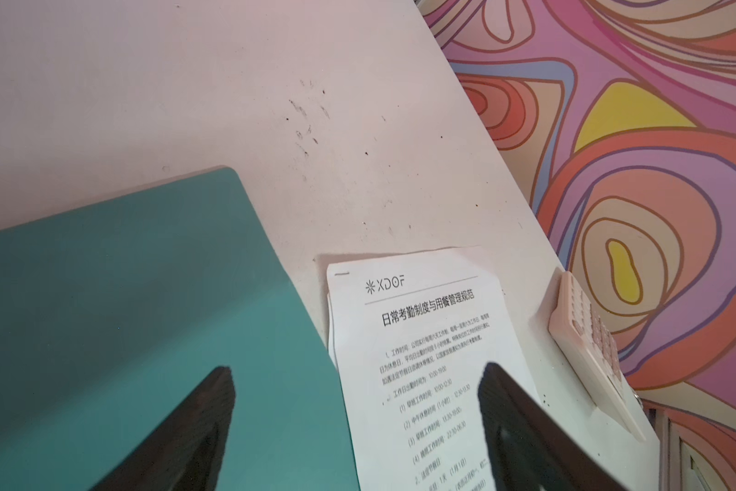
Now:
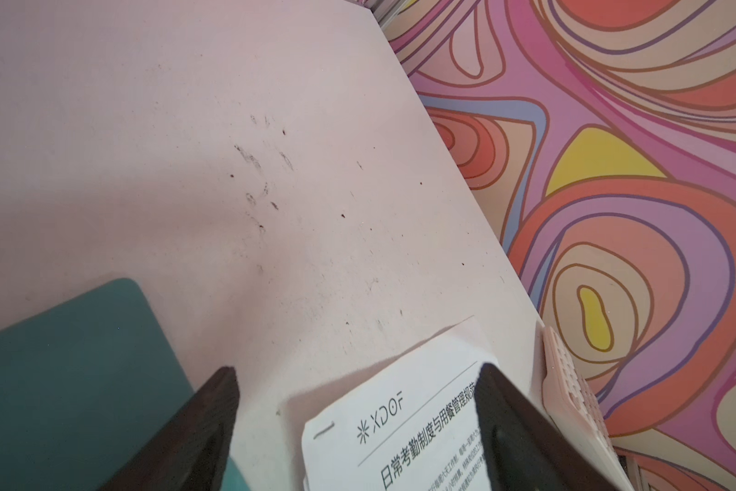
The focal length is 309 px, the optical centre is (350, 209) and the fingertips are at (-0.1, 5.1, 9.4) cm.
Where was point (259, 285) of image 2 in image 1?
[304, 188]
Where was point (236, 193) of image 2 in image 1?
[290, 130]
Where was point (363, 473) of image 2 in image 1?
[368, 310]
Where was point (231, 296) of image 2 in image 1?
[286, 190]
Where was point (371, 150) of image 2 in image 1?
[395, 108]
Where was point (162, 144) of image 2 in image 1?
[245, 97]
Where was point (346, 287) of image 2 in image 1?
[365, 201]
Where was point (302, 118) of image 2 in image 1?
[338, 82]
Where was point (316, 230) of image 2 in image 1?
[344, 160]
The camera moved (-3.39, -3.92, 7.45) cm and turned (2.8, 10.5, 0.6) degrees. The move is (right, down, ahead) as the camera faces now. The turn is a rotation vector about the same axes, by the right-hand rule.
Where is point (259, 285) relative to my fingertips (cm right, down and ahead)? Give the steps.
Same point in image 1: (304, 188)
Lens distortion: small, but non-square pixels can throw off triangulation
Estimated depth ≈ 15.4 cm
Right of the camera ≈ -4.5 cm
Down from the camera ≈ 3.6 cm
From the fingertips = (right, down, depth) - fingertips = (-4.5, 3.6, 15.4) - (-0.1, 5.1, 9.4) = (-4.4, -1.5, 6.0) cm
Would the fingertips close on that exact spot? no
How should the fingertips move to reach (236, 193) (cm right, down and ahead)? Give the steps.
Same point in image 1: (290, 130)
Lens distortion: small, but non-square pixels can throw off triangulation
Estimated depth ≈ 16.6 cm
Right of the camera = (x - centre x) * depth / focal length = (236 - 350) * 16.6 / 309 = -6.1 cm
Down from the camera = (y - centre y) * depth / focal length = (193 - 209) * 16.6 / 309 = -0.9 cm
From the fingertips = (right, down, depth) - fingertips = (-6.1, -0.9, 16.6) - (-0.1, 5.1, 9.4) = (-6.0, -6.0, 7.2) cm
Would the fingertips close on that exact spot? no
